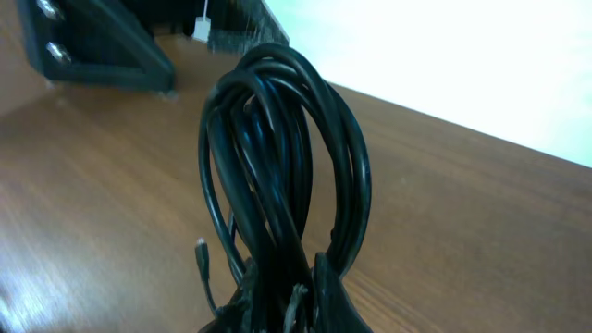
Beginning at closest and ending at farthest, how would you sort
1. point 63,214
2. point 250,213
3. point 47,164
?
point 250,213 < point 63,214 < point 47,164

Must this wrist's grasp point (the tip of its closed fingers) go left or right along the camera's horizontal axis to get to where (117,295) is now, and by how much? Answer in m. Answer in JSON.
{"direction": "left", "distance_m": 0.248}

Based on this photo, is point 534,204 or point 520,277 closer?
point 520,277

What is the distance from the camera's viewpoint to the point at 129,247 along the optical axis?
471 mm

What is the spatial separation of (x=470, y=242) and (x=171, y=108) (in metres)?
0.671

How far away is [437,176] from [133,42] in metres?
0.509

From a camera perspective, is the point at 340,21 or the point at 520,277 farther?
the point at 340,21

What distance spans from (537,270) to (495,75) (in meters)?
0.316

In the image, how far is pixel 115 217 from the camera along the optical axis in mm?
513

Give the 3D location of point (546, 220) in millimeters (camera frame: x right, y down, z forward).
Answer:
(379, 83, 447)

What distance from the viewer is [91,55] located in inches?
5.79

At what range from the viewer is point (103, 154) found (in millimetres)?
626

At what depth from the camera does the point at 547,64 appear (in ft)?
1.501

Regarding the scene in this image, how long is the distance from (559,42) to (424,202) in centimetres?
30.0

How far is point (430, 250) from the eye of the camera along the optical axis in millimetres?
430

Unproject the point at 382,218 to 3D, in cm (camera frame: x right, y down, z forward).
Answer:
(14.0, 8.4, 47.3)

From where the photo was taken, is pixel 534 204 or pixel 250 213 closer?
pixel 250 213

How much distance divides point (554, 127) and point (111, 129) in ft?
2.877

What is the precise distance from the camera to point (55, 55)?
14.6 cm

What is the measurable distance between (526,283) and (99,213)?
0.662 metres

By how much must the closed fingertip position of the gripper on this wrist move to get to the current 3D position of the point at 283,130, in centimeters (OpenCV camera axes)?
(-0.3, -4.6, 0.7)

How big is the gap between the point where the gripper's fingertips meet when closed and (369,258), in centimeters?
36.5

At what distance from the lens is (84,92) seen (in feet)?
2.639

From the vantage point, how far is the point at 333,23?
2.104ft

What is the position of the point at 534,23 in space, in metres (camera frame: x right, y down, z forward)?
(0.354, -0.208, 0.438)

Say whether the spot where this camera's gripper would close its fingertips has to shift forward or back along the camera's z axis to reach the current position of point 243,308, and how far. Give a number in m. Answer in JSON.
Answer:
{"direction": "back", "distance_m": 0.034}

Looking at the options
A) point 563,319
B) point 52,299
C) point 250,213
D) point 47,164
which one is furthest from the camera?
point 47,164
